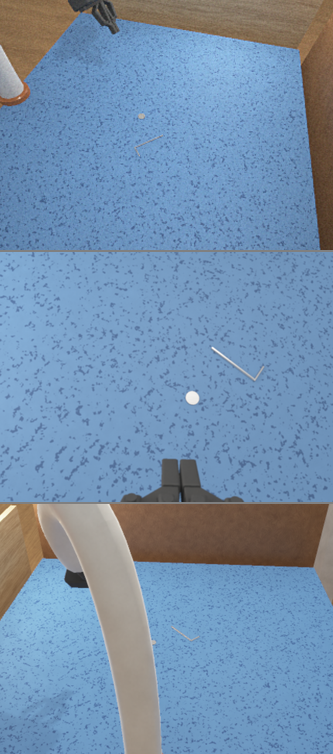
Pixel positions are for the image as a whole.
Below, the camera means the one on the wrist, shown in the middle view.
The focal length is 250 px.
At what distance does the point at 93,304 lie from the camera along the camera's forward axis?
15.16 inches

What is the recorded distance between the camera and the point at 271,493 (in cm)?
34.0

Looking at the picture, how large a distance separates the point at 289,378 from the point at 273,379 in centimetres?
2.8

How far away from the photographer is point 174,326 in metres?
0.397

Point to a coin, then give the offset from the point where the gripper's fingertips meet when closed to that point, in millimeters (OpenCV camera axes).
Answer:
[192, 398], offset (31, -18, 230)

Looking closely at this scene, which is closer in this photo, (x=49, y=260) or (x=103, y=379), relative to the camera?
(x=103, y=379)

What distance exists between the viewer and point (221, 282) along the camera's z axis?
44.1 centimetres

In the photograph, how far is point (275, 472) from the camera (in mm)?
350

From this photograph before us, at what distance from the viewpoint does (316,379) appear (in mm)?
410

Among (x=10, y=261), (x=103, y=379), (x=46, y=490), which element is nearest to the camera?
(x=46, y=490)

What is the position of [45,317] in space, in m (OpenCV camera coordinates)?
(-0.183, -0.090, 0.365)

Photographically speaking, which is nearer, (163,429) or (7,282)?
(163,429)

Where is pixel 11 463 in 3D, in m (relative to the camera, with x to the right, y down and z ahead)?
(-0.191, 0.107, 0.298)

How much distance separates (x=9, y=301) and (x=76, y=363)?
0.142 metres

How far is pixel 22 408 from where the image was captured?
31.9 centimetres

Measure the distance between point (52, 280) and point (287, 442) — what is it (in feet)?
1.438

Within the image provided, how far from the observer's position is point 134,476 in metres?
0.317

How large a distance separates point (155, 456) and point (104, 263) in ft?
1.060

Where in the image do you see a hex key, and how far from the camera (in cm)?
(238, 368), 38.9 cm
